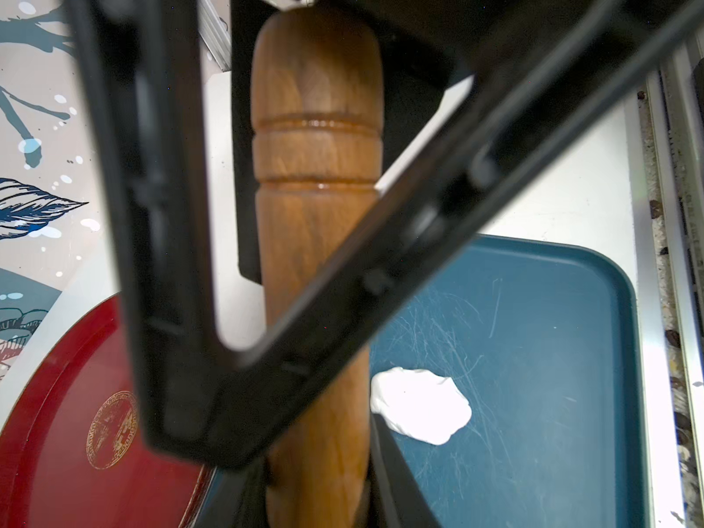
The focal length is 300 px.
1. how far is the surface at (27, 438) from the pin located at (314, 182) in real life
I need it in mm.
516 millimetres
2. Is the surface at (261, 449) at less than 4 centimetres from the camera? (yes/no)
no
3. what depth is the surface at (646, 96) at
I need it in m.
0.335 metres
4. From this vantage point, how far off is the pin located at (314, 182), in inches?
2.2 inches
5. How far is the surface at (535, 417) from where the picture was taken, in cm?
21.7 centimetres
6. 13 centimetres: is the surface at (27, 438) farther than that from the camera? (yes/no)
yes
